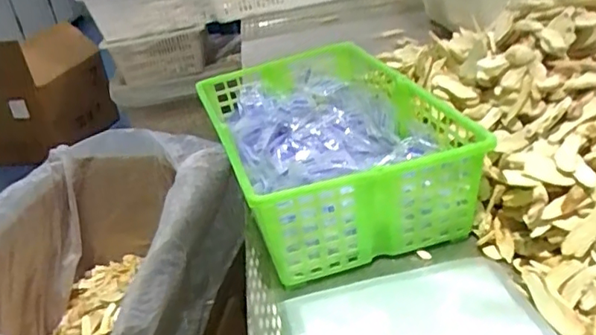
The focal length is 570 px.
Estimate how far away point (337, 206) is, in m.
0.574
